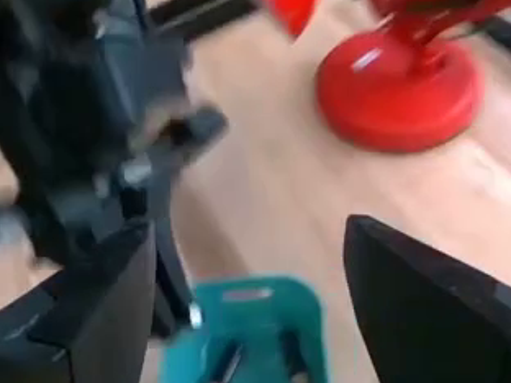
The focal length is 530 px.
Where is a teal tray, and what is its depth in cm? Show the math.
Location: (259, 306)
Opposite edges: (162, 358), (325, 358)
Apparent size = 325 - 162 = 163 px
Real size ≈ 10.8 cm
Distance = focal length · real size / apparent size = 530 · 10.8 / 163 = 35.1 cm
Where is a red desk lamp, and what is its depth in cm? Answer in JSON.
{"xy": [398, 79], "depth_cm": 48.3}
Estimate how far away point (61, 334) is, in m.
0.059
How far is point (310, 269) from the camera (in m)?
0.417
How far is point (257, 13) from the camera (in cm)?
64.5
